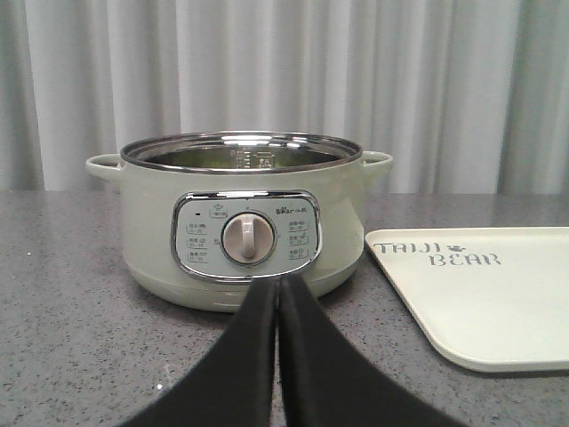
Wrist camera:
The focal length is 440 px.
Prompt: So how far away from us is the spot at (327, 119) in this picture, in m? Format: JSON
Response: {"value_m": 0.793}

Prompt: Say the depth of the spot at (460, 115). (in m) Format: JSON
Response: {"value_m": 0.793}

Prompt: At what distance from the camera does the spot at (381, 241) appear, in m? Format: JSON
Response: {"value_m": 0.551}

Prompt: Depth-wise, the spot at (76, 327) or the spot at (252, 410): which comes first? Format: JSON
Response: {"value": "spot at (252, 410)"}

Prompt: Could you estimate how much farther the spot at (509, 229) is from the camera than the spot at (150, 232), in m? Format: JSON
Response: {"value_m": 0.201}

